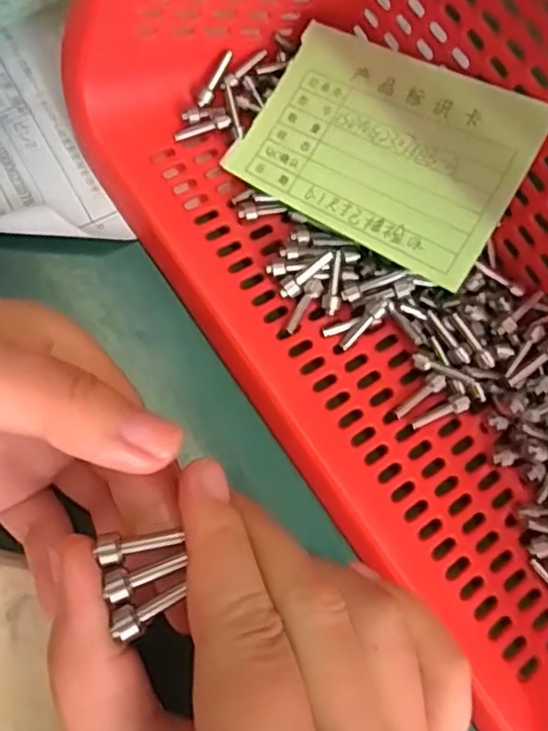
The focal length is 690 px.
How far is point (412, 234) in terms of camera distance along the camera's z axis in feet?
0.782

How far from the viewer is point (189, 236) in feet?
0.814

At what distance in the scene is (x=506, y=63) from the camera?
0.226 metres

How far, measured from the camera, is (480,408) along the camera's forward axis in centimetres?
25.2

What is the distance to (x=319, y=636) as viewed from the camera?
5.87 inches

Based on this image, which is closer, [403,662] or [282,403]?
[403,662]

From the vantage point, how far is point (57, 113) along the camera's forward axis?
26.8 centimetres

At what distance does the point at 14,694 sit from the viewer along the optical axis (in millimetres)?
212

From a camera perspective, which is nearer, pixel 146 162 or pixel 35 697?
pixel 35 697

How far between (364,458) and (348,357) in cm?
3.6

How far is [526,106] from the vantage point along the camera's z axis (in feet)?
0.739

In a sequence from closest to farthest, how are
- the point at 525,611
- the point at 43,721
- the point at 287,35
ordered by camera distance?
the point at 43,721, the point at 525,611, the point at 287,35

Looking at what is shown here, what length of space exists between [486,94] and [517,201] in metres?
0.038

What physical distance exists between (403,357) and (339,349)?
24 millimetres

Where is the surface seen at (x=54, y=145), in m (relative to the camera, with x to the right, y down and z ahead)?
(-0.086, -0.087, 0.264)

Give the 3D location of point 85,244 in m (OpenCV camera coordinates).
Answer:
(-0.071, -0.046, 0.254)

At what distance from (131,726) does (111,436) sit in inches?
2.55

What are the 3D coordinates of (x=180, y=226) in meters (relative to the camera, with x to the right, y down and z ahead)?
(-0.034, -0.051, 0.248)

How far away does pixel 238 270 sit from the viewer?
9.77 inches

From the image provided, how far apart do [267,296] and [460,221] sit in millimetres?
71

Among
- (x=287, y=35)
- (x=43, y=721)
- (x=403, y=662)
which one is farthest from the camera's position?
(x=287, y=35)

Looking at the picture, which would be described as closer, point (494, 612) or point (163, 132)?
point (494, 612)

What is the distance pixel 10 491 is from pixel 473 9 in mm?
213
